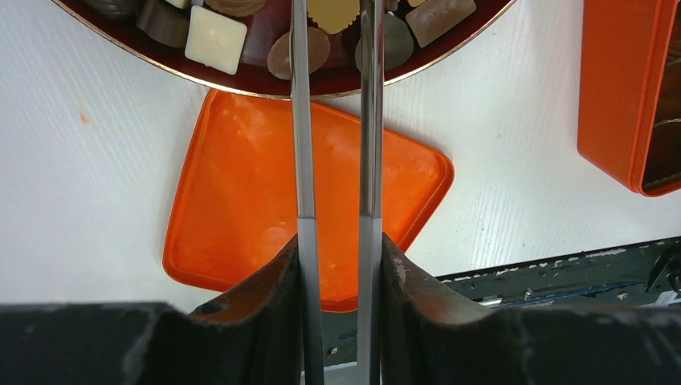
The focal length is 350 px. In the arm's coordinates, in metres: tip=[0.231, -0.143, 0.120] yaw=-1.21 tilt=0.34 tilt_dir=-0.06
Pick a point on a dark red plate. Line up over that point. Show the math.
Dark red plate: pixel (334, 80)
Going straight down, the gripper lands at: (341, 236)
Error right in the picture ≈ 0.010 m (measured parallel to the ground, though from here the point appears left of the landing spot)
Error up in the picture ≈ 0.042 m
Picture right, in the arm's axes = (cos(yaw), sin(yaw)) = (cos(-1.21), sin(-1.21)) = (0.353, -0.936)
Picture up, in the arm's axes = (-sin(yaw), cos(yaw)) = (0.936, 0.353)
Move = error right × picture right + error up × picture up = 0.010 × (0.353, -0.936) + 0.042 × (0.936, 0.353) = (0.043, 0.005) m
Target = tip + move = (0.231, -0.143) + (0.043, 0.005) = (0.274, -0.138) m
Length of the move = √(0.043² + 0.005²) = 0.043 m
Lined up before moving (within 0.02 m)? 0.043 ≥ 0.02, so no
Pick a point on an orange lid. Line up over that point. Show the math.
Orange lid: pixel (233, 218)
Going straight down, the gripper lands at: (341, 236)
Error right in the picture ≈ -0.068 m
Error up in the picture ≈ -0.065 m (measured parallel to the ground, though from here the point appears above the landing spot)
Picture right, in the arm's axes = (cos(yaw), sin(yaw)) = (cos(-1.21), sin(-1.21)) = (0.353, -0.936)
Picture up, in the arm's axes = (-sin(yaw), cos(yaw)) = (0.936, 0.353)
Move = error right × picture right + error up × picture up = -0.068 × (0.353, -0.936) + (-0.065) × (0.936, 0.353) = (-0.085, 0.041) m
Target = tip + move = (0.231, -0.143) + (-0.085, 0.041) = (0.146, -0.102) m
Length of the move = √((-0.085)² + 0.041²) = 0.094 m
Lined up before moving (within 0.02 m)? 0.094 ≥ 0.02, so no
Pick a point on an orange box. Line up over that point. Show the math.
Orange box: pixel (630, 84)
Going straight down, the gripper lands at: (341, 236)
Error right in the picture ≈ 0.186 m
Error up in the picture ≈ 0.039 m
Picture right, in the arm's axes = (cos(yaw), sin(yaw)) = (cos(-1.21), sin(-1.21)) = (0.353, -0.936)
Picture up, in the arm's axes = (-sin(yaw), cos(yaw)) = (0.936, 0.353)
Move = error right × picture right + error up × picture up = 0.186 × (0.353, -0.936) + 0.039 × (0.936, 0.353) = (0.102, -0.160) m
Target = tip + move = (0.231, -0.143) + (0.102, -0.160) = (0.333, -0.303) m
Length of the move = √(0.102² + (-0.160)²) = 0.190 m
Lined up before moving (within 0.02 m)? 0.190 ≥ 0.02, so no
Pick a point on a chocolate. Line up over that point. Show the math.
Chocolate: pixel (431, 18)
Going straight down, the gripper lands at: (341, 236)
Error right in the picture ≈ 0.063 m
Error up in the picture ≈ 0.074 m
Picture right, in the arm's axes = (cos(yaw), sin(yaw)) = (cos(-1.21), sin(-1.21)) = (0.353, -0.936)
Picture up, in the arm's axes = (-sin(yaw), cos(yaw)) = (0.936, 0.353)
Move = error right × picture right + error up × picture up = 0.063 × (0.353, -0.936) + 0.074 × (0.936, 0.353) = (0.092, -0.033) m
Target = tip + move = (0.231, -0.143) + (0.092, -0.033) = (0.323, -0.176) m
Length of the move = √(0.092² + (-0.033)²) = 0.098 m
Lined up before moving (within 0.02 m)? 0.098 ≥ 0.02, so no
